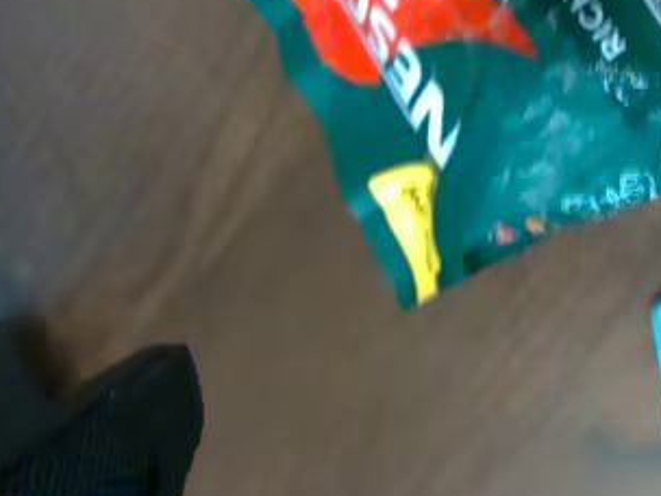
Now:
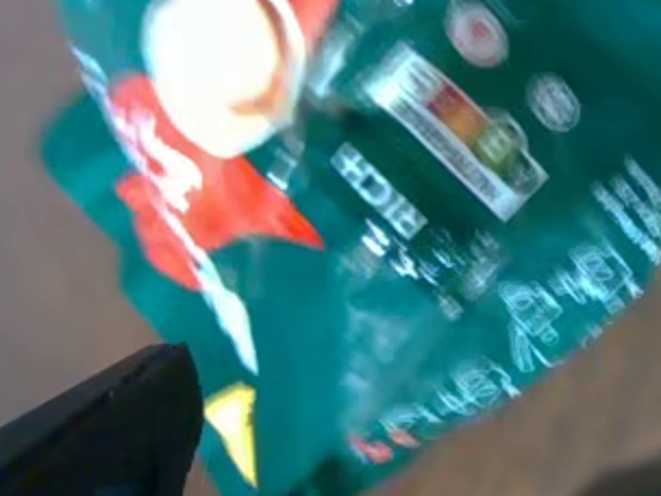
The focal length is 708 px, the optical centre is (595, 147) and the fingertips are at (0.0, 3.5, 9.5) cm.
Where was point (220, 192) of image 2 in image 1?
out of view
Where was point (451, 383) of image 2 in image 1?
[615, 181]
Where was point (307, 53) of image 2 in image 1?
out of view
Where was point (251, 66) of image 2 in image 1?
out of view
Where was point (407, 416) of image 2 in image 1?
[578, 200]
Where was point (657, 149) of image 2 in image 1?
out of view
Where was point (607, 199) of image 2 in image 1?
out of view
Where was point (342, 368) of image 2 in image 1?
[537, 155]
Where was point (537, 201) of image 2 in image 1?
out of view
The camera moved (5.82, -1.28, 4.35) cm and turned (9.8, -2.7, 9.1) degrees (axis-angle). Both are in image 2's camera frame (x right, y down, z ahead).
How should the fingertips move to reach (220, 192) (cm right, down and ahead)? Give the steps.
In image 1: out of view, so can't triangulate
Depth ≈ 18.8 cm
Right of the camera = (x - centre x) * depth / focal length = (220 - 595) * 18.8 / 708 = -10.0 cm
Down from the camera = (y - centre y) * depth / focal length = (192 - 147) * 18.8 / 708 = 1.2 cm
From the fingertips = (right, down, depth) - fingertips = (-10.0, 1.2, 18.8) - (0.0, 3.5, 9.5) = (-10.0, -2.3, 9.3) cm
If I closed now, would that point be between the fingertips? no
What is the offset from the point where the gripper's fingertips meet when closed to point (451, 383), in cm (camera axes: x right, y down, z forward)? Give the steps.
In image 1: (615, 181)
Lens distortion: small
With the camera's turn undone = (615, 181) rotated by (-9.8, 2.7, -9.1) degrees = (664, 298)
Shift in x = 664 - 451 = 213 px
Pixels from centre = 664 - 595 = 69 px
Depth = (focal length * move right - pixels from centre * move ahead) / shift = (708 * 5.82 - 69 * 4.35) / 213 = (4120.56 - 300.15) / 213 = 3820.41 / 213 = 17.9 cm
Right of the camera = (x - centre x) * depth / focal length = (451 - 595) * 17.9 / 708 = -3.6 cm
Down from the camera = (y - centre y) * depth / focal length = (383 - 147) * 17.9 / 708 = 6.0 cm
From the fingertips = (right, down, depth) - fingertips = (-3.6, 6.0, 17.9) - (0.0, 3.5, 9.5) = (-3.6, 2.5, 8.4) cm
If I closed now, would that point be between the fingertips? no
